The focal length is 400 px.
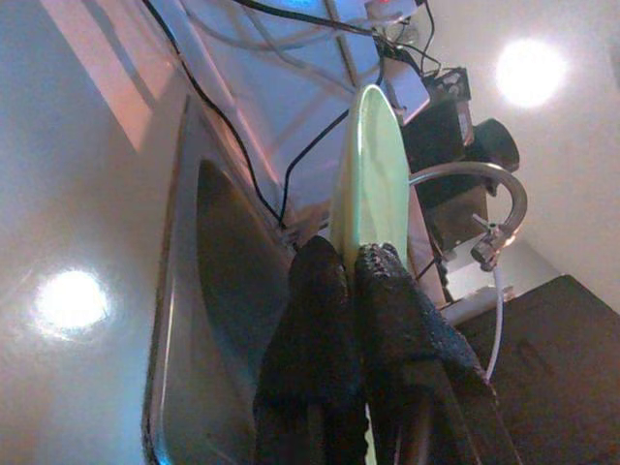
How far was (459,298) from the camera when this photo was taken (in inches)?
30.40

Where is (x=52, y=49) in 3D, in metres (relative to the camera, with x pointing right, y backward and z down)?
(-0.126, -0.188, -0.088)

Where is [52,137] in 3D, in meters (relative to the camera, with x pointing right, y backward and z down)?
(-0.104, -0.155, -0.038)

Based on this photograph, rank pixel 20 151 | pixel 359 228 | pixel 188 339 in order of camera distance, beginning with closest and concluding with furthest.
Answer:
pixel 359 228 < pixel 20 151 < pixel 188 339

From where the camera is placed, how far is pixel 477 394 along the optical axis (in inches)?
2.36

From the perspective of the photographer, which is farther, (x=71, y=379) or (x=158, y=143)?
(x=158, y=143)

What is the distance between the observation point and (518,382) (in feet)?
2.007

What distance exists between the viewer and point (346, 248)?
90 millimetres

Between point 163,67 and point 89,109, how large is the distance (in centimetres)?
22.0

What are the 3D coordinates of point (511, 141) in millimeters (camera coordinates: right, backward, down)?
(396, -782, -181)

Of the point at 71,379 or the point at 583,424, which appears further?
the point at 583,424

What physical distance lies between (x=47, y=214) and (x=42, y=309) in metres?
0.036

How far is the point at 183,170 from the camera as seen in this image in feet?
0.990

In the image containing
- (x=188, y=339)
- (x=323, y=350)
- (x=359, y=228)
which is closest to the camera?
(x=323, y=350)

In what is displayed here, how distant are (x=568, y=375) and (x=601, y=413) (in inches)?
2.32

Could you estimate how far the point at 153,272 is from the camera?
0.614 ft

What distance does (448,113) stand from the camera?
723 mm

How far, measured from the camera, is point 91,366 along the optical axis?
0.120m

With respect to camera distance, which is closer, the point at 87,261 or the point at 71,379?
the point at 71,379

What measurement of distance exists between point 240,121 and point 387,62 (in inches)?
8.44

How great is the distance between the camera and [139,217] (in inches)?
7.78

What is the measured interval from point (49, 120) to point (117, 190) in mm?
41

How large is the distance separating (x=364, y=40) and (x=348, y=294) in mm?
490
